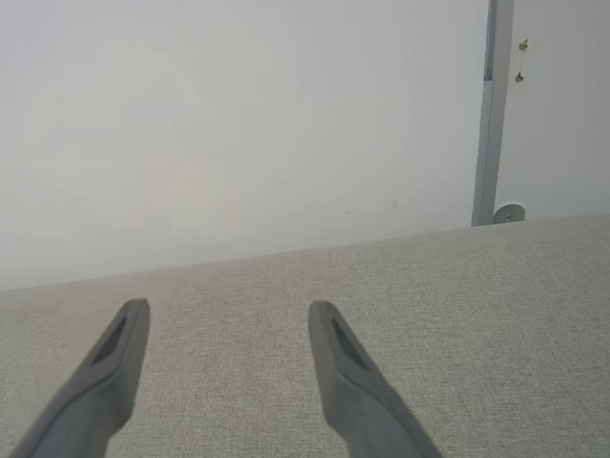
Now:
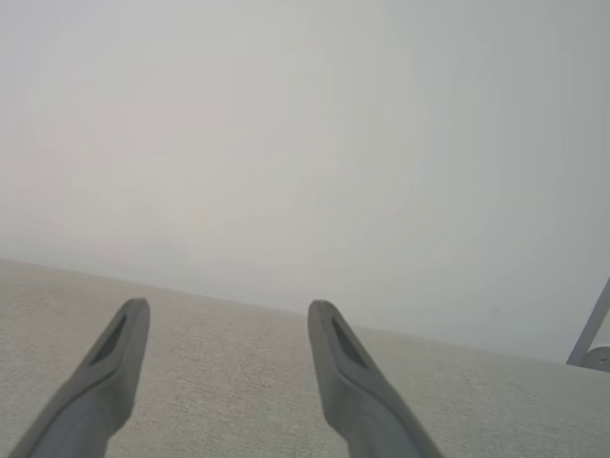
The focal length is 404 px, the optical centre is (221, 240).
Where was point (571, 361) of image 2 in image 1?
[475, 222]
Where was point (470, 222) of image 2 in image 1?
[346, 129]
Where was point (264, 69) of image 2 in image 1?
[119, 48]
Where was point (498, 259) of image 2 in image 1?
[381, 155]
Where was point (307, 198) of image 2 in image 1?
[202, 153]
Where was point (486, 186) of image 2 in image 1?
[348, 93]
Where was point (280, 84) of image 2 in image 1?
[137, 58]
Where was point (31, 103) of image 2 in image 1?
out of view
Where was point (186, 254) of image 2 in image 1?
[117, 240]
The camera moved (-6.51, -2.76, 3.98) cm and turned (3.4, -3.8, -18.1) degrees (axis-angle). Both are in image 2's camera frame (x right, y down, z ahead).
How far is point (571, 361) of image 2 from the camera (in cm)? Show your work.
Same point in image 1: (475, 222)
Lens distortion: too large to triangulate
Depth ≈ 50.3 cm
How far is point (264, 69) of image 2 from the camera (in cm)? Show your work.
Same point in image 1: (119, 48)
Lens distortion: small
Without the rotation = (119, 48) rotated by (-3.4, 3.8, 18.1) degrees = (207, 61)
Disparity in x = 207 − 264 = -57 px
Pixels from centre = 207 − 221 = -14 px
Depth = (focal length × move right − pixels from centre × move ahead) ÷ disparity = (404 × (-6.51) − (-14) × 3.98) ÷ (-57) = (-2630.04 − (-55.72)) ÷ (-57) = -2574.32 ÷ (-57) = 45.2 cm
